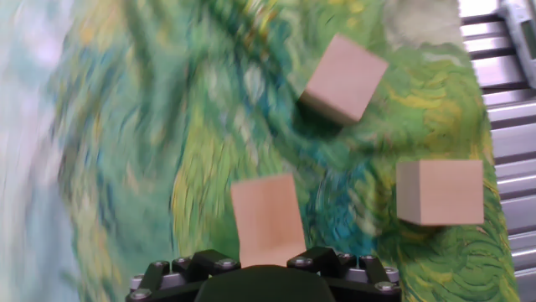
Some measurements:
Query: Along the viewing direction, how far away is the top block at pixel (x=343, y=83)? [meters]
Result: 0.34 meters
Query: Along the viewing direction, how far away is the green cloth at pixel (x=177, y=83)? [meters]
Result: 0.39 meters
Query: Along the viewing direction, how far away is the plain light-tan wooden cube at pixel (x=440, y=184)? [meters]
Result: 0.35 meters
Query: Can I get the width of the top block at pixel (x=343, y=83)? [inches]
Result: 2 inches
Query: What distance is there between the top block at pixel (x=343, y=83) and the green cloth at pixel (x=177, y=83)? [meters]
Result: 0.17 meters
